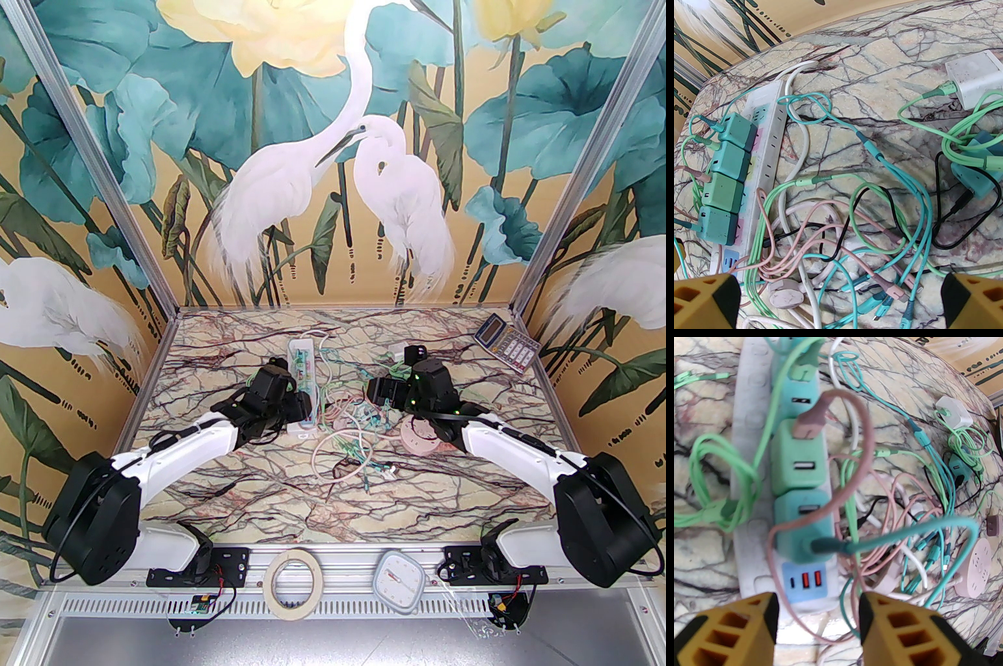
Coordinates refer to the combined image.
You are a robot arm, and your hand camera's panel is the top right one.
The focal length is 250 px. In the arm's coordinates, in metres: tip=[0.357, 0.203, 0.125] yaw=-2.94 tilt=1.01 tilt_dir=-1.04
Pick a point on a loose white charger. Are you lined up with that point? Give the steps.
Loose white charger: at (978, 77)
Spot straight below the gripper: (910, 265)
Offset right in the picture ≈ 0.090 m
Offset up in the picture ≈ 0.150 m
Picture right, in the arm's axes = (cos(yaw), sin(yaw)) = (cos(-2.94), sin(-2.94)) = (-0.980, -0.200)
Picture up, in the arm's axes = (-sin(yaw), cos(yaw)) = (0.200, -0.980)
Move = offset right · picture right + offset up · picture up = 0.090 · (-0.980, -0.200) + 0.150 · (0.200, -0.980) = (-0.058, -0.165) m
Target = tip + move = (0.357, 0.203) + (-0.058, -0.165) = (0.299, 0.038) m
Length of the move = √((-0.058)² + (-0.165)²) = 0.175 m
Lined up (within 0.02 m)? 0.175 ≥ 0.02, so no
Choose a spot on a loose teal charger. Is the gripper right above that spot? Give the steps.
Loose teal charger: at (978, 178)
Spot straight below the gripper: (910, 265)
Offset right in the picture ≈ 0.064 m
Offset up in the picture ≈ 0.060 m
Picture right, in the arm's axes = (cos(yaw), sin(yaw)) = (cos(-2.94), sin(-2.94)) = (-0.980, -0.200)
Picture up, in the arm's axes = (-sin(yaw), cos(yaw)) = (0.200, -0.980)
Move = offset right · picture right + offset up · picture up = 0.064 · (-0.980, -0.200) + 0.060 · (0.200, -0.980) = (-0.051, -0.072) m
Target = tip + move = (0.357, 0.203) + (-0.051, -0.072) = (0.306, 0.131) m
Length of the move = √((-0.051)² + (-0.072)²) = 0.088 m
Lined up (within 0.02 m)? 0.088 ≥ 0.02, so no
